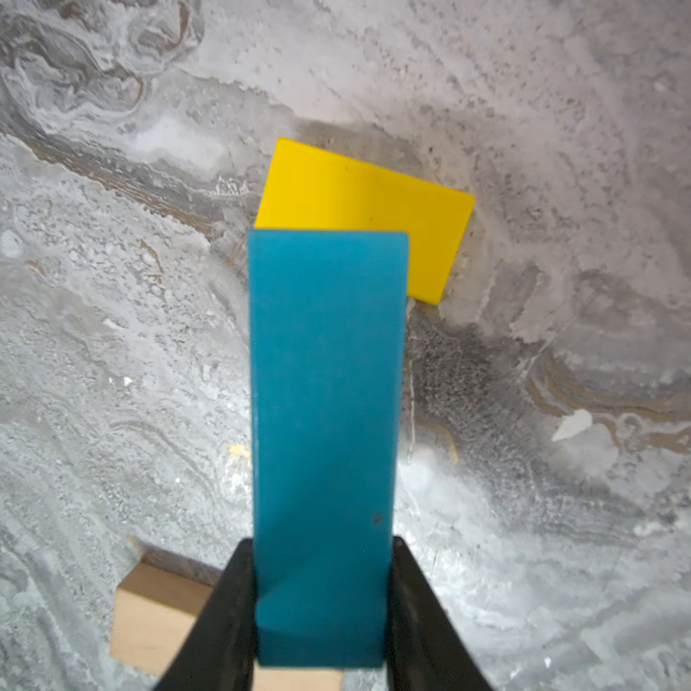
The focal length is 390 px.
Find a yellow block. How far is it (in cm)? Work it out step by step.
Position in the image: (325, 190)
Opposite edges: (264, 191), (456, 251)
Apparent span = sqrt((456 - 264)**2 + (251 - 191)**2) = 201 px
Actual span ~ 5.9 cm
Depth = focal length * actual span / apparent span = 390 * 5.9 / 201 = 11.4 cm
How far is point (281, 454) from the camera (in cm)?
7.4
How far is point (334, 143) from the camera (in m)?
0.127
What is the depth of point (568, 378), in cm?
12.1
